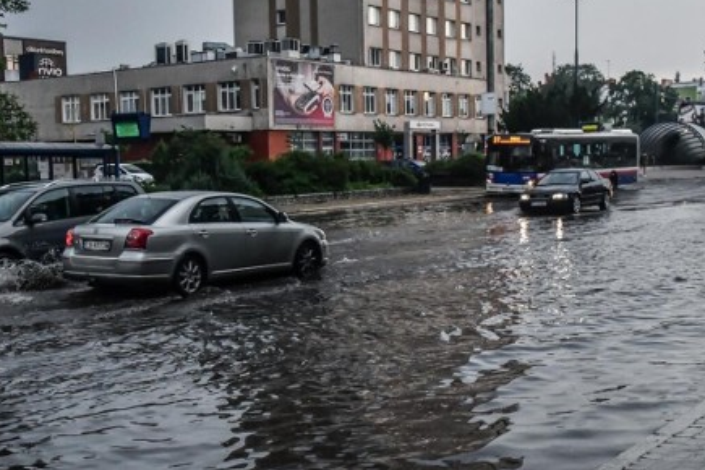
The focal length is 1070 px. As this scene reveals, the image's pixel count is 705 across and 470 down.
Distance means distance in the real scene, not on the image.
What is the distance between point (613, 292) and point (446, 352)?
17.8 feet

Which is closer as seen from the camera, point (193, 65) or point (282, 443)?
point (282, 443)

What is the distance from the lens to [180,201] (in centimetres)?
1570

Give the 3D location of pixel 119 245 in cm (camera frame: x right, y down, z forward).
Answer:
(-327, 15, 1496)

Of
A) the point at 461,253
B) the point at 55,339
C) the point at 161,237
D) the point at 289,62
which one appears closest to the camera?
the point at 55,339

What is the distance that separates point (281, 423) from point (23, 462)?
189cm

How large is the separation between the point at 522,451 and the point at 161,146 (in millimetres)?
35568

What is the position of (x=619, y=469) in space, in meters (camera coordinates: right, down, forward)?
(1.53, 1.34, 6.14)

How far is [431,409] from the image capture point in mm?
8211

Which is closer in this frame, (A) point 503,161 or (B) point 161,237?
(B) point 161,237

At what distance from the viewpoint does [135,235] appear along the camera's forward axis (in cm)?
1494

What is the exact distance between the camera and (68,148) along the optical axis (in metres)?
24.3

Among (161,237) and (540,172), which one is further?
(540,172)

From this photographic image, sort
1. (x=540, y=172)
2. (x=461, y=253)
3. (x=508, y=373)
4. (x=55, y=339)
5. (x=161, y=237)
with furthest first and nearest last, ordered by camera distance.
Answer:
1. (x=540, y=172)
2. (x=461, y=253)
3. (x=161, y=237)
4. (x=55, y=339)
5. (x=508, y=373)

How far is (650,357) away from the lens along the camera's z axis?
404 inches

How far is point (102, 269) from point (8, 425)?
24.1ft

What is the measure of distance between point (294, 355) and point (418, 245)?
13603 millimetres

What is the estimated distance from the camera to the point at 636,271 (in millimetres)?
17988

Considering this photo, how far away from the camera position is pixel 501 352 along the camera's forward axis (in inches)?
418

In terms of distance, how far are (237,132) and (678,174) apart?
31.2m

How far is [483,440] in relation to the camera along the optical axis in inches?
286

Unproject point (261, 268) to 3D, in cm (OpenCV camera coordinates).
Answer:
(-143, 52, 1682)

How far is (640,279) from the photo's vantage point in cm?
1681
